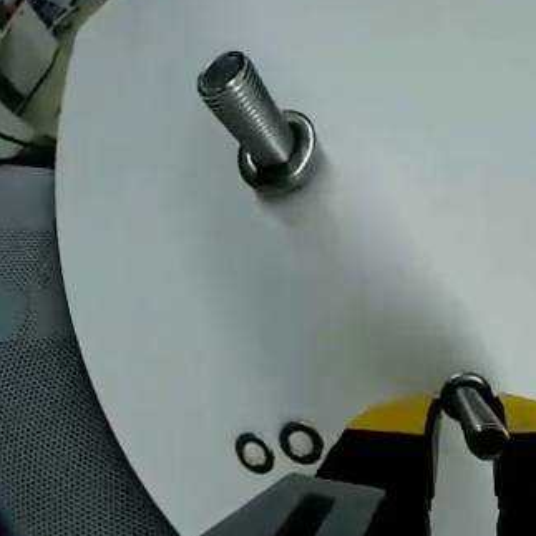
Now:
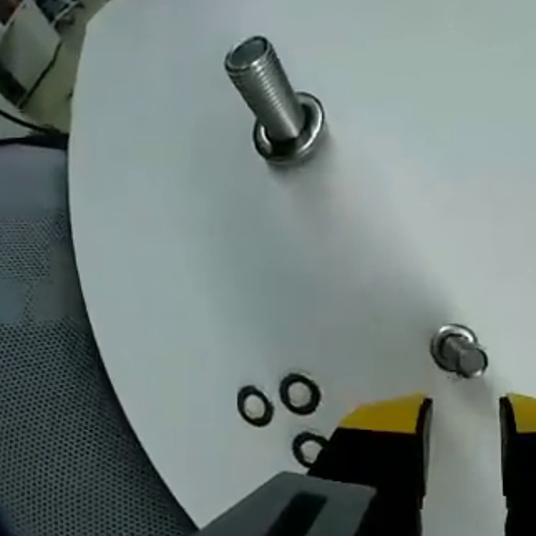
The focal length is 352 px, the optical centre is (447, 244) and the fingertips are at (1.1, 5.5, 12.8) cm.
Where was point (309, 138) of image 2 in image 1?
[301, 162]
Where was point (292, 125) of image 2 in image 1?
[280, 148]
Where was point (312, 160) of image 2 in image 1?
[306, 185]
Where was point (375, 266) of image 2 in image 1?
[377, 292]
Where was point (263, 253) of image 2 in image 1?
[254, 289]
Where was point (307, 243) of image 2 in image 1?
[303, 278]
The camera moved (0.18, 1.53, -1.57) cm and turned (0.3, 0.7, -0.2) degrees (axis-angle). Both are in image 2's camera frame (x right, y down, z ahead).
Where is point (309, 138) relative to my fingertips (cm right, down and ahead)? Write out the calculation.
Same point in image 1: (301, 162)
Lens distortion: too large to triangulate
Estimated depth: about 14.7 cm
Right of the camera: about -6.3 cm
Down from the camera: about -4.8 cm
Offset = (right, down, depth) - fingertips = (-6.3, -4.8, 14.7) - (1.1, 5.5, 12.8) = (-7.4, -10.3, 1.9) cm
Between the fingers? no
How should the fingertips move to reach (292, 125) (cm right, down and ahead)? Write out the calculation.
Same point in image 1: (280, 148)
Lens distortion: too large to triangulate
Estimated depth: about 13.8 cm
Right of the camera: about -6.8 cm
Down from the camera: about -5.2 cm
Offset = (right, down, depth) - fingertips = (-6.8, -5.2, 13.8) - (1.1, 5.5, 12.8) = (-7.9, -10.7, 1.0) cm
Between the fingers? no
